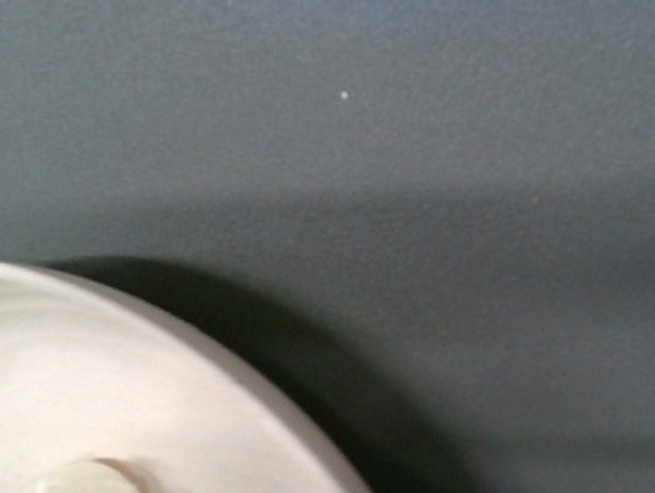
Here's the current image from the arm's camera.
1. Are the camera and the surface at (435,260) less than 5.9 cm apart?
no
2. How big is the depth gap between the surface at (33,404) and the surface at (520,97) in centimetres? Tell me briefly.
Close to 5.7 cm.
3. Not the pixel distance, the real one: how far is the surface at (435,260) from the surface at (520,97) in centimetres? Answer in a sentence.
I'd say 3.4 cm.
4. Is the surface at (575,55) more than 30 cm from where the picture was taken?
no
